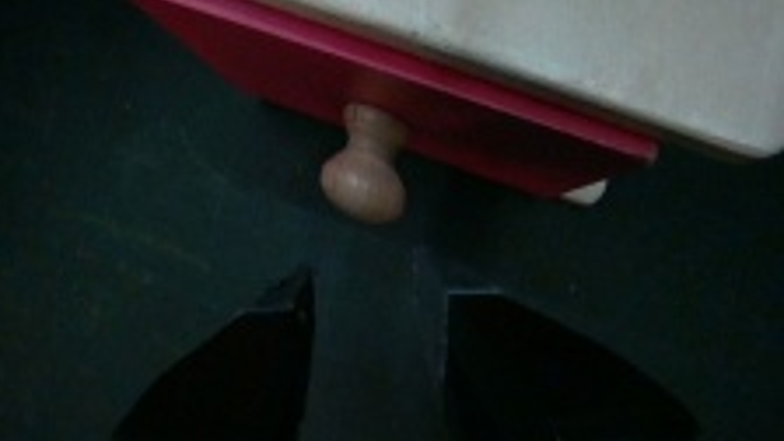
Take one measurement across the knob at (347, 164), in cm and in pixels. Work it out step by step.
Real size: about 1.9 cm
Edges: (323, 164), (393, 164)
Apparent size = 393 - 323 = 70 px
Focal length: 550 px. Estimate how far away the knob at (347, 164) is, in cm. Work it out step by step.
Distance = focal length * real size / apparent size = 550 * 1.9 / 70 = 14.9 cm
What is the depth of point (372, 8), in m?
0.100
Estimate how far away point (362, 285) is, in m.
0.208
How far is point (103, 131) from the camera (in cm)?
22.4
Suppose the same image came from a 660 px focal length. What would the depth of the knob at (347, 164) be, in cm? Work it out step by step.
Distance = focal length * real size / apparent size = 660 * 1.9 / 70 = 17.9 cm
